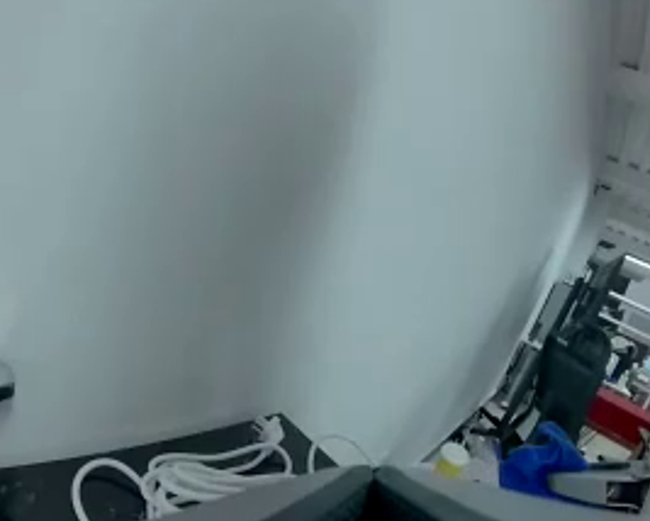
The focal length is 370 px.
need distance point column 320, row 381 to point column 597, row 351
1) 1220mm
2) 2087mm
2
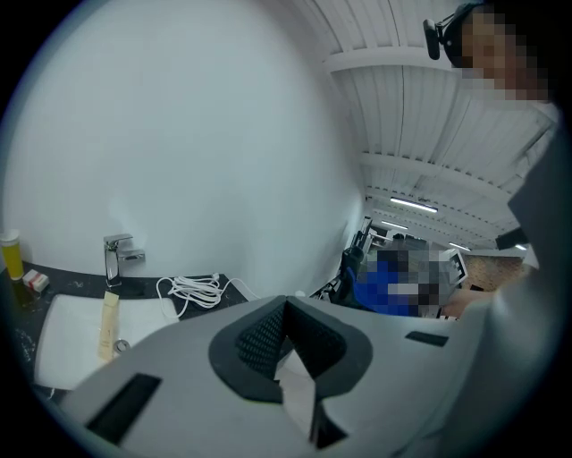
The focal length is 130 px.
need distance point column 182, row 268 to point column 241, row 233
1) 341mm
2) 494mm
2
